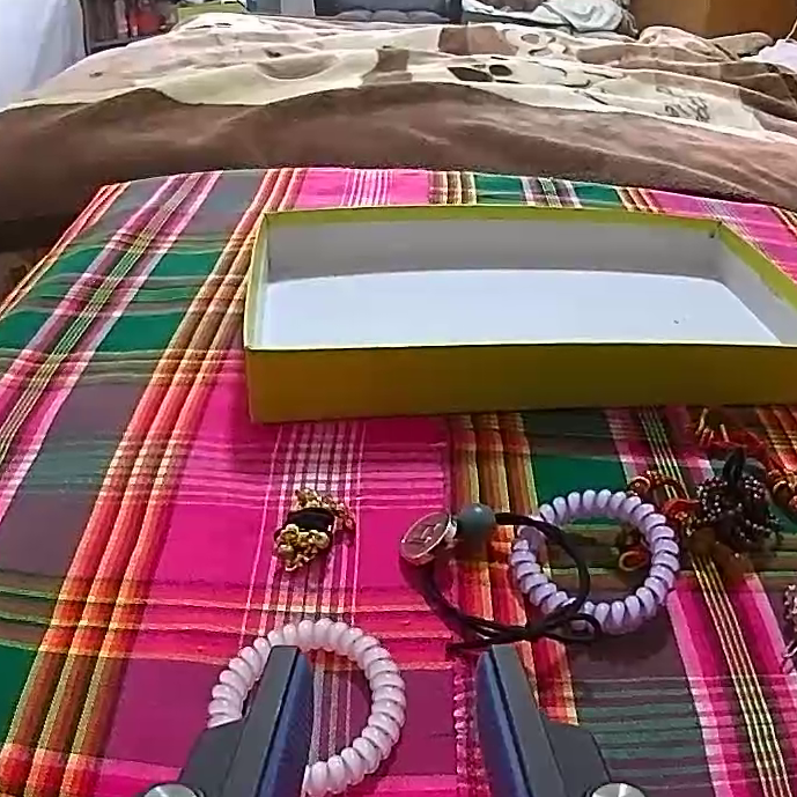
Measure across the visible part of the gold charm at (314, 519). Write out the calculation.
Real span ≈ 2.8 cm
Endpoints: (275, 556), (336, 500)
Apparent span = √((336 − 275)² + (556 − 500)²) = 83 px
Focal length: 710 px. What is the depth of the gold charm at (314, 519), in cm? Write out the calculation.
Depth = focal length × real span / apparent span = 710 × 2.8 / 83 = 24.0 cm
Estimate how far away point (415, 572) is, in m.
0.23
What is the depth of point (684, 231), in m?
0.39
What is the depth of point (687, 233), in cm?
39.4
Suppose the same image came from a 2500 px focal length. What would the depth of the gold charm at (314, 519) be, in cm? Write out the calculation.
Depth = focal length × real span / apparent span = 2500 × 2.8 / 83 = 84.3 cm
